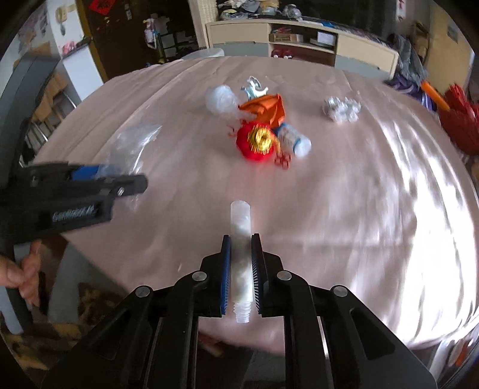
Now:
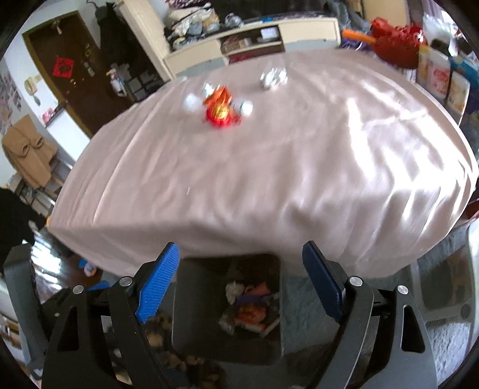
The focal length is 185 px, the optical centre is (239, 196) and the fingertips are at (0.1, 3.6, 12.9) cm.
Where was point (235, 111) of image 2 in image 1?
[284, 147]
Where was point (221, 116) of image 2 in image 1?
[262, 147]
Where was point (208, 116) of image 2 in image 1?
[242, 138]
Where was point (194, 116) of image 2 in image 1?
[219, 119]
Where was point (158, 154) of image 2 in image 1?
[151, 164]
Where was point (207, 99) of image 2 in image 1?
[247, 104]
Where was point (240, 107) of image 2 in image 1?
[294, 144]
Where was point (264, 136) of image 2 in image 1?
[316, 217]
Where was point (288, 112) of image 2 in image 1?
[353, 183]
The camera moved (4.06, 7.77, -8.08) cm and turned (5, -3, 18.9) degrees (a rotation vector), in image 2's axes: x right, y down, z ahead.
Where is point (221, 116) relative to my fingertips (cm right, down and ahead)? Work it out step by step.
In image 1: (262, 147)
Lens distortion: too large to triangulate
Estimated depth ≈ 23.5 cm
Right of the camera ≈ -2.4 cm
Down from the camera ≈ -11.0 cm
From the fingertips = (right, down, depth) - fingertips = (-2.4, -11.0, 23.5) - (0.1, 3.6, 12.9) = (-2.5, -14.6, 10.6) cm
Between the fingers? no
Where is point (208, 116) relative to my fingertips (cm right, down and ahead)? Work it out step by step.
In image 1: (242, 138)
Lens distortion: too large to triangulate
Estimated depth ≈ 24.0 cm
Right of the camera ≈ -4.3 cm
Down from the camera ≈ -11.3 cm
From the fingertips = (right, down, depth) - fingertips = (-4.3, -11.3, 24.0) - (0.1, 3.6, 12.9) = (-4.4, -14.9, 11.1) cm
Between the fingers? no
